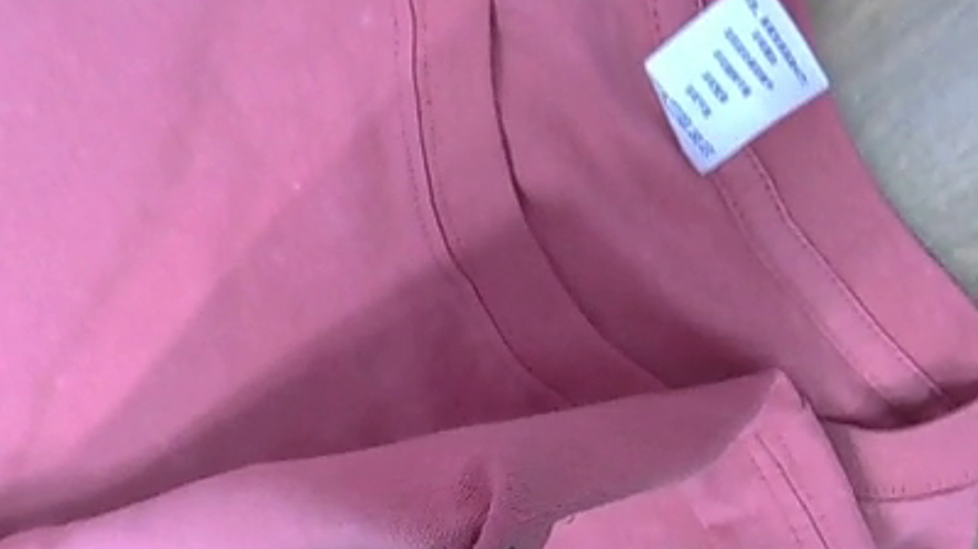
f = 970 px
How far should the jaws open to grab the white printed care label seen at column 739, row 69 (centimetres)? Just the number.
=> 3.0
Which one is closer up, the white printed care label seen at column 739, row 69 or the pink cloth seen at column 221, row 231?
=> white printed care label
